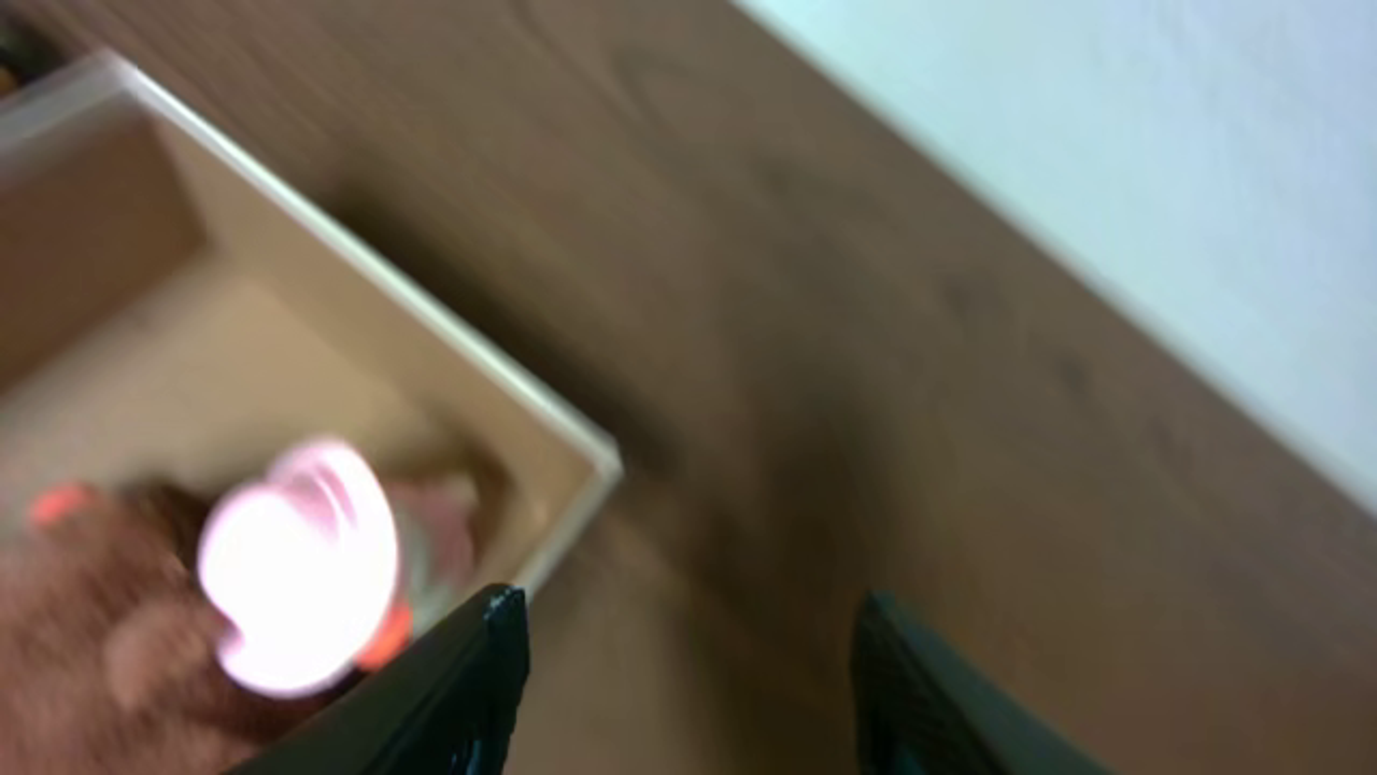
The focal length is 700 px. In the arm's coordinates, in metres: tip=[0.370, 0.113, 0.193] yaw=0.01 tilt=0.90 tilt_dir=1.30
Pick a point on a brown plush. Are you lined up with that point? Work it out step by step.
Brown plush: at (121, 700)
Going straight down, the gripper lands at: (513, 678)
Error right in the picture: about -0.099 m
Error up in the picture: about -0.009 m
Picture right, in the arm's axes = (cos(yaw), sin(yaw)) = (cos(0.01), sin(0.01)) = (1.000, 0.010)
Picture up, in the arm's axes = (-sin(yaw), cos(yaw)) = (-0.010, 1.000)
Move = error right * picture right + error up * picture up = -0.099 * (1.000, 0.010) + (-0.009) * (-0.010, 1.000) = (-0.099, -0.010) m
Goal = tip + move = (0.370, 0.113) + (-0.099, -0.010) = (0.271, 0.103) m
Distance to move = sqrt((-0.099)^2 + (-0.010)^2) = 0.100 m
Lined up (within 0.02 m)? 0.100 >= 0.02, so no
